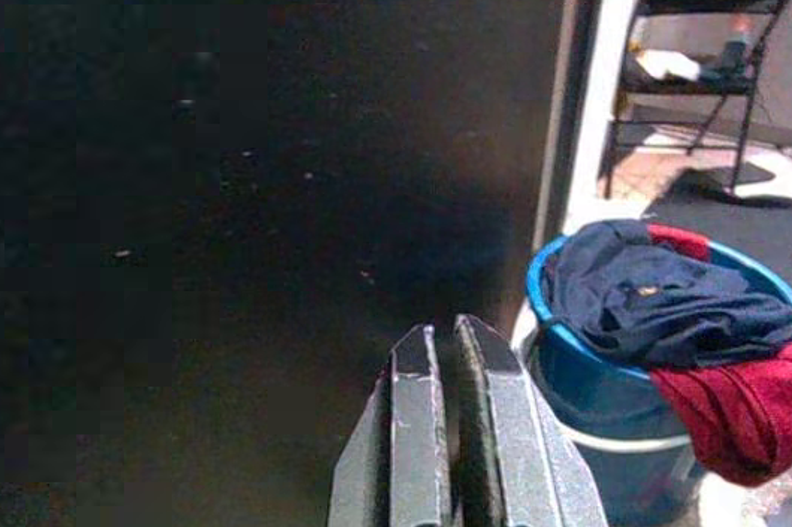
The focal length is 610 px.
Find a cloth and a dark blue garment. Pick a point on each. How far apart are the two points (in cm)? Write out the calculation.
Cloth: at (746, 412), depth: about 55.3 cm
Dark blue garment: at (650, 305), depth: about 61.3 cm
Offset across the image: about 11.0 cm
Depth offset = 61.3 - 55.3 = 6.0 cm
Total distance = sqrt(offset across the image^2 + depth offset^2) = sqrt(11.0^2 + 6.0^2) = 12.5 cm
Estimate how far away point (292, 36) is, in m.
0.360
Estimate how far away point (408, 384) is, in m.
0.083
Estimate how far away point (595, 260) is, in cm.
75.6
